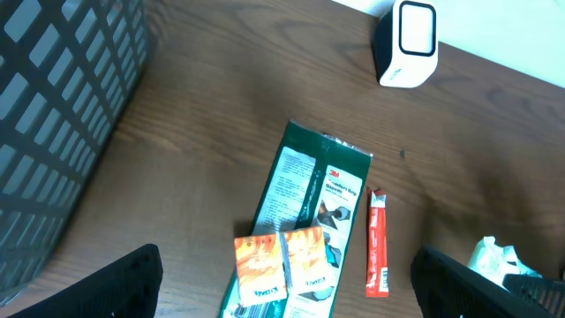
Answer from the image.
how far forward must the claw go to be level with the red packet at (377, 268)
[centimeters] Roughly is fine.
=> 22 centimeters
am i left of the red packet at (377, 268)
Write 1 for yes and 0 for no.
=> 1
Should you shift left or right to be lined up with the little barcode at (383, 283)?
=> right
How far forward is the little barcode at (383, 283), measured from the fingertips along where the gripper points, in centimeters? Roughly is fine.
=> 21 centimeters
